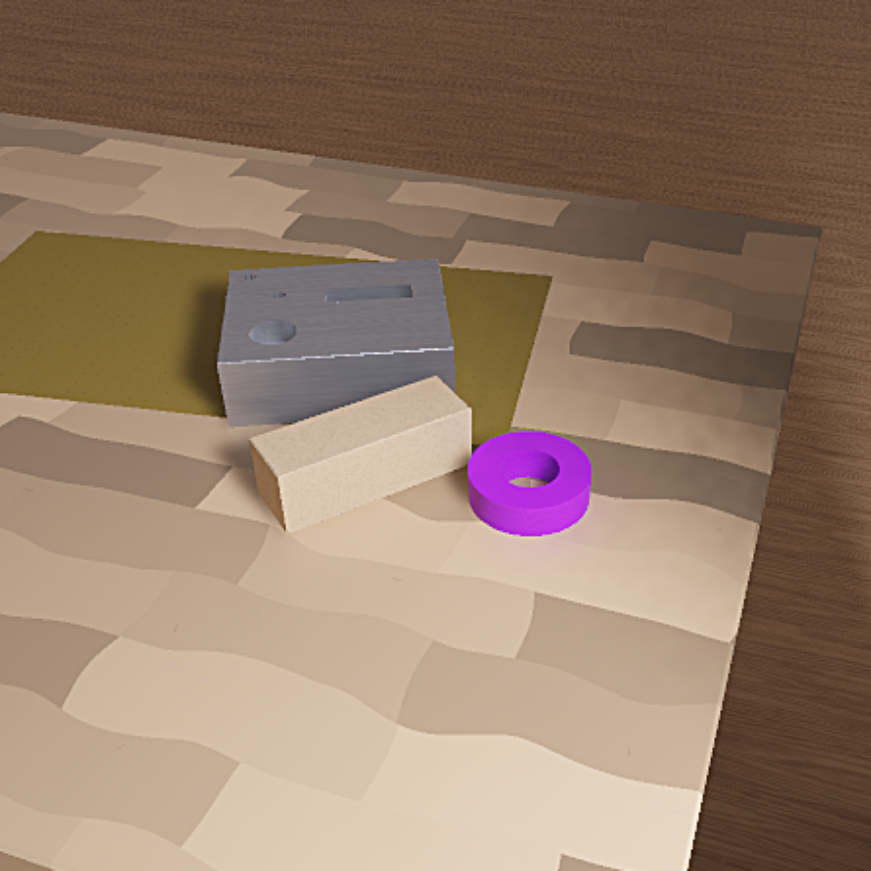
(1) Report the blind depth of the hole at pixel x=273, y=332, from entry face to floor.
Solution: ~1.4 cm
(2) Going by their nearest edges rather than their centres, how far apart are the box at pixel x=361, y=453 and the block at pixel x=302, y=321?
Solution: ~1.7 cm
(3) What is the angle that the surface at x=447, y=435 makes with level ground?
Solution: ~90 degrees
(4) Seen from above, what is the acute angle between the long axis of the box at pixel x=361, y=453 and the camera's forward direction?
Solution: ~62 degrees
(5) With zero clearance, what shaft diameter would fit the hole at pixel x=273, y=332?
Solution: ~2.7 cm
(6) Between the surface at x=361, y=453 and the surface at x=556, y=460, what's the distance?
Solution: ~10.5 cm
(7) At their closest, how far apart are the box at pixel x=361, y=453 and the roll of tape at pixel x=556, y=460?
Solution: ~0.8 cm
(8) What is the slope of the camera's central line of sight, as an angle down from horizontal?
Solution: ~37 degrees
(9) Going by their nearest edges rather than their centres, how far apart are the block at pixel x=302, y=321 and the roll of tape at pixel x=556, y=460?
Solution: ~5.5 cm
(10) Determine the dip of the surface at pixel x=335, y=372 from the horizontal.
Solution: ~90 degrees
